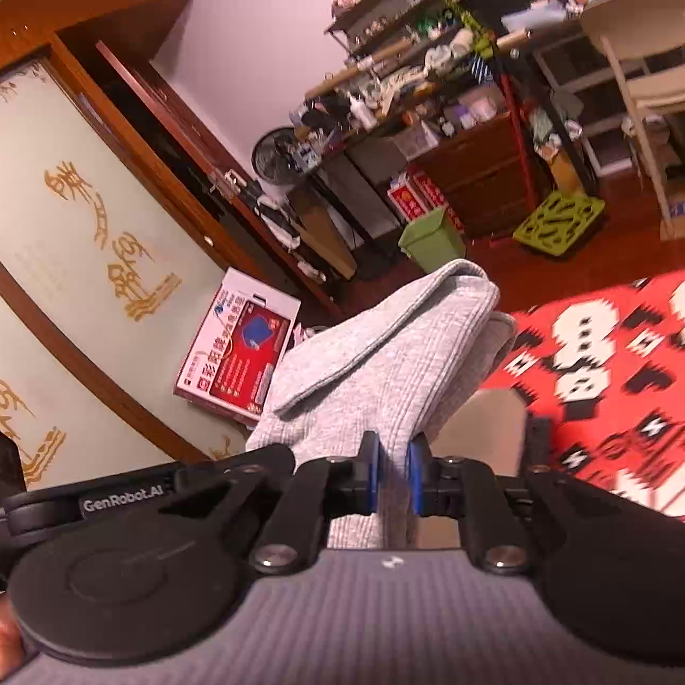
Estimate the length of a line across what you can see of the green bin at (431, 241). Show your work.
True size ≈ 25.5 cm
Edge pixels: (406, 254), (456, 229)
Apparent size = sqrt((456 - 406)^2 + (254 - 229)^2) = 56 px
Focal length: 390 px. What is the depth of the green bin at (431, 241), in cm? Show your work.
Distance = focal length * true size / apparent size = 390 * 25.5 / 56 = 177.6 cm
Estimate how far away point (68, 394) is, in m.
0.967
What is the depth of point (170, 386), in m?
1.287
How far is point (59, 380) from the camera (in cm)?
95.1
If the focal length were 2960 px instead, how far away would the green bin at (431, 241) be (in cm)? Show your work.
Distance = focal length * true size / apparent size = 2960 * 25.5 / 56 = 1347.9 cm
